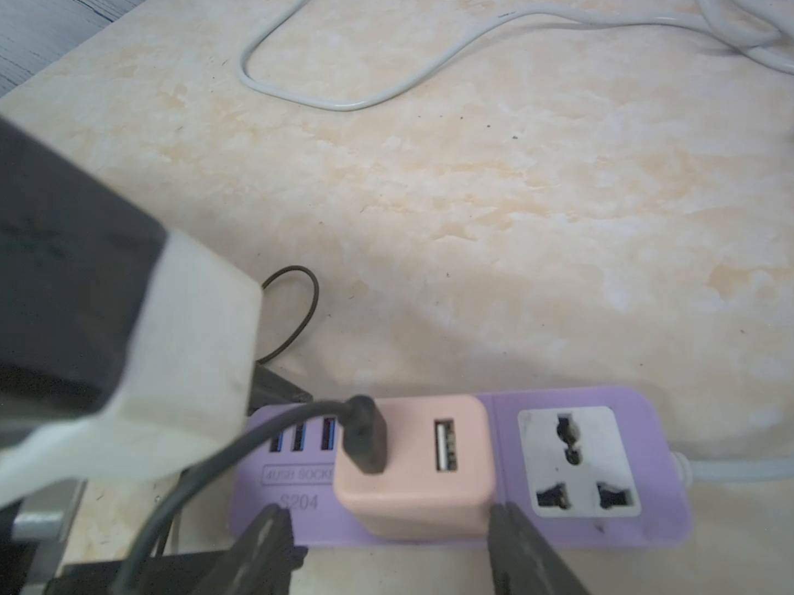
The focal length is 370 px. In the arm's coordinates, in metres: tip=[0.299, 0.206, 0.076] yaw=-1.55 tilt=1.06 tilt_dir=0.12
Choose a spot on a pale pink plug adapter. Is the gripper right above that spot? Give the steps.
Pale pink plug adapter: pixel (429, 499)
Where the gripper would land: (391, 502)
Gap right in the image ~ 0.010 m
Gap up in the image ~ 0.001 m
Image right, in the arm's axes = (cos(yaw), sin(yaw)) = (cos(-1.55), sin(-1.55)) = (0.021, -1.000)
Image up, in the arm's axes = (-sin(yaw), cos(yaw)) = (1.000, 0.021)
Move = gap right * image right + gap up * image up = 0.010 * (0.021, -1.000) + 0.001 * (1.000, 0.021) = (0.001, -0.010) m
New position = tip + move = (0.299, 0.206) + (0.001, -0.010) = (0.300, 0.196) m
Distance to move = sqrt(0.001**2 + (-0.010)**2) = 0.010 m
Lined up (within 0.02 m)? 0.010 < 0.02, so yes
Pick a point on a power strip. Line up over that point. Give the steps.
Power strip: pixel (620, 503)
Where the gripper would land: (391, 502)
Gap right in the image ~ 0.064 m
Gap up in the image ~ 0.003 m
Image right, in the arm's axes = (cos(yaw), sin(yaw)) = (cos(-1.55), sin(-1.55)) = (0.021, -1.000)
Image up, in the arm's axes = (-sin(yaw), cos(yaw)) = (1.000, 0.021)
Move = gap right * image right + gap up * image up = 0.064 * (0.021, -1.000) + 0.003 * (1.000, 0.021) = (0.004, -0.064) m
New position = tip + move = (0.299, 0.206) + (0.004, -0.064) = (0.303, 0.142) m
Distance to move = sqrt(0.004**2 + (-0.064)**2) = 0.064 m
Lined up to begin with (within 0.02 m)? 0.064 >= 0.02, so no
